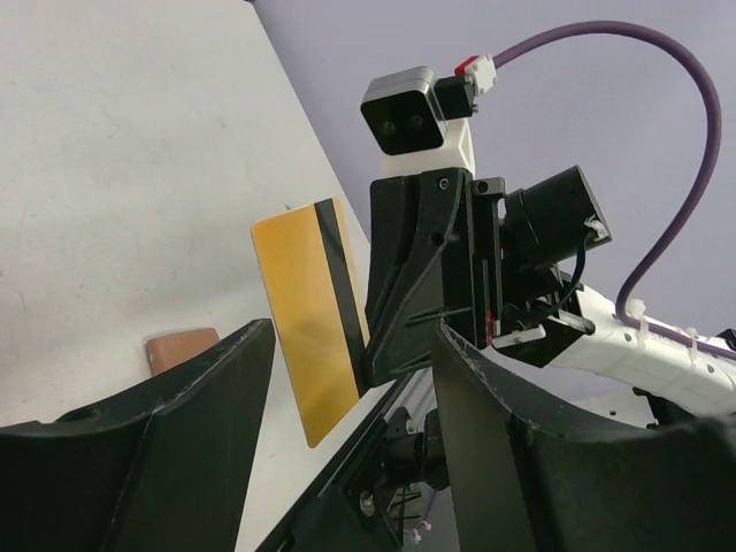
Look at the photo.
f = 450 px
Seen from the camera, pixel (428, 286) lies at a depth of 233 millimeters.
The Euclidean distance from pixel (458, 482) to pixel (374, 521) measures 524 millimeters.
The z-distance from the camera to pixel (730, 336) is 404 millimeters.
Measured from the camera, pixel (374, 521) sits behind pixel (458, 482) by 458 millimeters.
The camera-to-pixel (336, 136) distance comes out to 849 millimeters.
